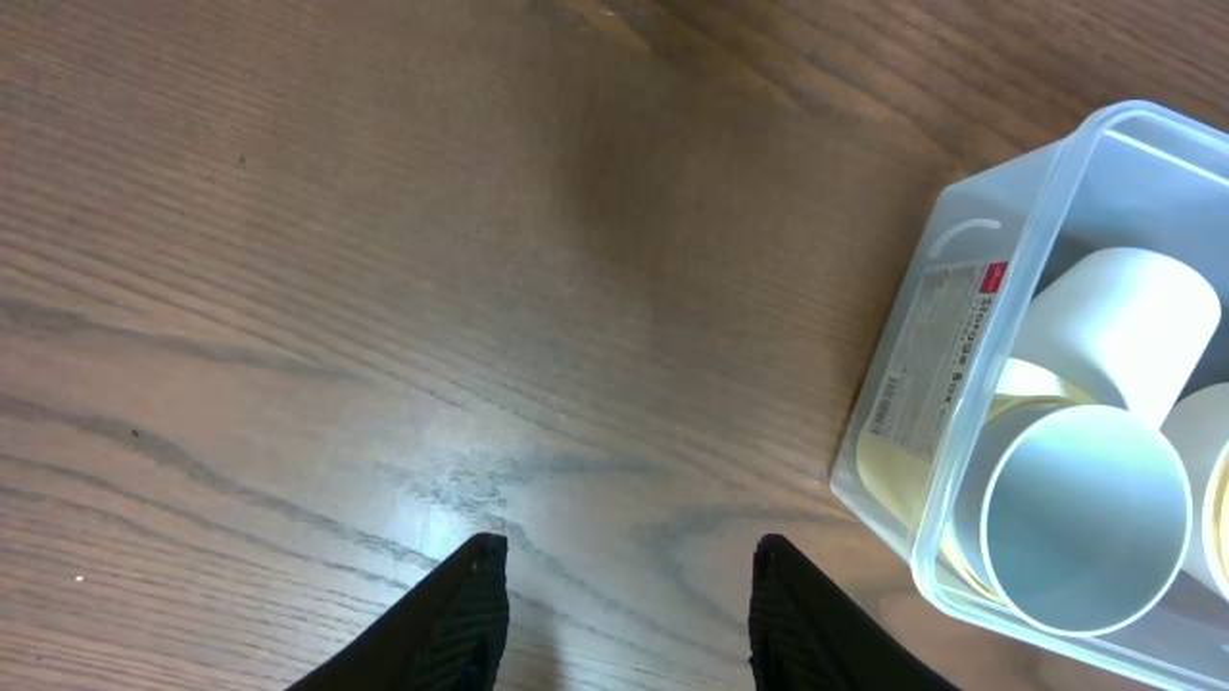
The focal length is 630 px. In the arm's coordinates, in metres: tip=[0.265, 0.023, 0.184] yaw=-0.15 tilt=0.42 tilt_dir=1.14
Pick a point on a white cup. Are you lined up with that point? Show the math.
White cup: pixel (1120, 323)
Where the gripper would land: (562, 400)
Error right in the image ≈ 0.209 m
Error up in the image ≈ 0.039 m
Image right, in the arm's axes = (cos(yaw), sin(yaw)) = (cos(-0.15), sin(-0.15)) = (0.989, -0.149)
Image up, in the arm's axes = (-sin(yaw), cos(yaw)) = (0.149, 0.989)
Move = error right × image right + error up × image up = 0.209 × (0.989, -0.149) + 0.039 × (0.149, 0.989) = (0.213, 0.007) m
Target = tip + move = (0.265, 0.023) + (0.213, 0.007) = (0.478, 0.030) m
Length of the move = √(0.213² + 0.007²) = 0.213 m
Lined up (within 0.02 m)? 0.213 ≥ 0.02, so no
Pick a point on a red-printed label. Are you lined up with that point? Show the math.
Red-printed label: pixel (995, 269)
Where the gripper would land: (562, 400)
Error right in the image ≈ 0.146 m
Error up in the image ≈ 0.057 m
Image right, in the arm's axes = (cos(yaw), sin(yaw)) = (cos(-0.15), sin(-0.15)) = (0.989, -0.149)
Image up, in the arm's axes = (-sin(yaw), cos(yaw)) = (0.149, 0.989)
Move = error right × image right + error up × image up = 0.146 × (0.989, -0.149) + 0.057 × (0.149, 0.989) = (0.153, 0.035) m
Target = tip + move = (0.265, 0.023) + (0.153, 0.035) = (0.418, 0.058) m
Length of the move = √(0.153² + 0.035²) = 0.157 m
Lined up (within 0.02 m)? 0.157 ≥ 0.02, so no
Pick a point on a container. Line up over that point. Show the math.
Container: pixel (1124, 185)
Where the gripper would land: (562, 400)
Error right in the image ≈ 0.206 m
Error up in the image ≈ 0.091 m
Image right, in the arm's axes = (cos(yaw), sin(yaw)) = (cos(-0.15), sin(-0.15)) = (0.989, -0.149)
Image up, in the arm's axes = (-sin(yaw), cos(yaw)) = (0.149, 0.989)
Move = error right × image right + error up × image up = 0.206 × (0.989, -0.149) + 0.091 × (0.149, 0.989) = (0.217, 0.059) m
Target = tip + move = (0.265, 0.023) + (0.217, 0.059) = (0.482, 0.082) m
Length of the move = √(0.217² + 0.059²) = 0.225 m
Already lined up (within 0.02 m)? 0.225 ≥ 0.02, so no
